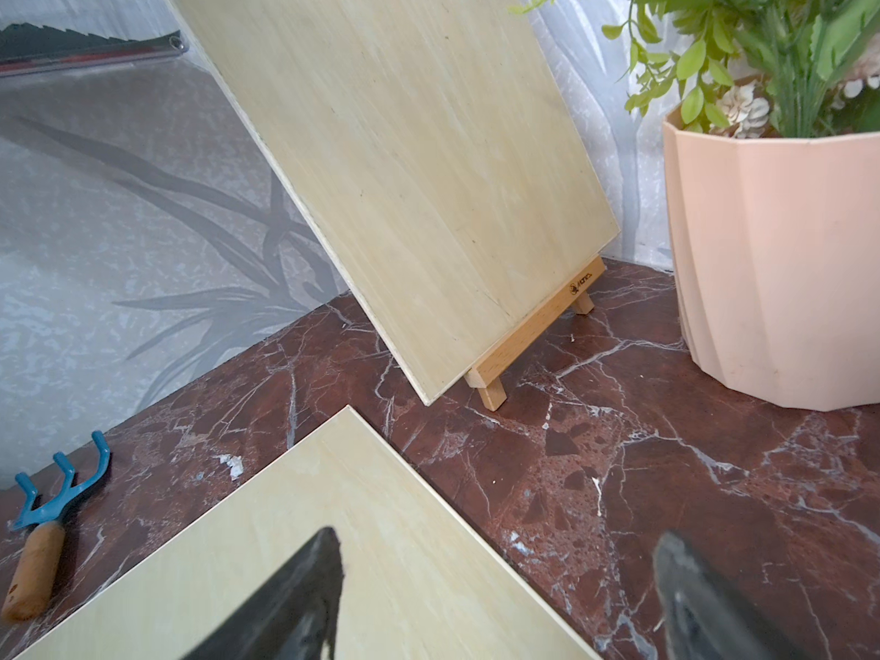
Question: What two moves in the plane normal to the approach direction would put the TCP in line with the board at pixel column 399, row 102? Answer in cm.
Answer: left: 7.8 cm / up: 10.9 cm

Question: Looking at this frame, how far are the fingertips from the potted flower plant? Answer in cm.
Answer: 21.6 cm

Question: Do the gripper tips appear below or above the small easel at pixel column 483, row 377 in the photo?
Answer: below

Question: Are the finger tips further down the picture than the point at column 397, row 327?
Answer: yes

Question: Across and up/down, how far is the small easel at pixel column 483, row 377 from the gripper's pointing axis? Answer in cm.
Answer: left: 1.2 cm / down: 7.5 cm

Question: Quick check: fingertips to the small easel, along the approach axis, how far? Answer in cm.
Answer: 19.0 cm

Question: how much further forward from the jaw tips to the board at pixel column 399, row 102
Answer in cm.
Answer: 27.2 cm

